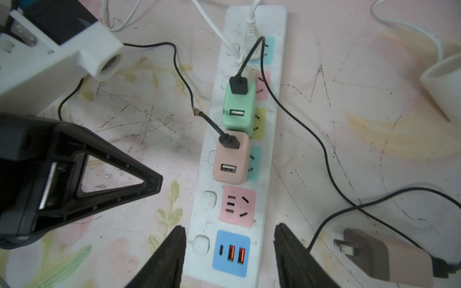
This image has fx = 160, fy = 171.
In order to align with the power strip located at (274, 24), should the arm translate left or right?
A. right
B. left
A.

What move in the gripper's own frame would carry the fingertips to the green adapter located at (239, 109)?
A. 0.009 m right, 0.046 m down, 0.083 m forward
B. 0.009 m right, 0.046 m up, 0.083 m forward
B.

how far till the fingertips are even with the power strip located at (274, 24)
A. 0.184 m
B. 0.357 m
A.

I need to point straight at the pink adapter located at (232, 162). How much left/right, how much up/down (m)?
0.002 m right, 0.009 m up

What distance along the pointing axis separates the jaws from the pink adapter located at (232, 162)?
A. 0.059 m
B. 0.083 m
C. 0.166 m
D. 0.118 m
A.

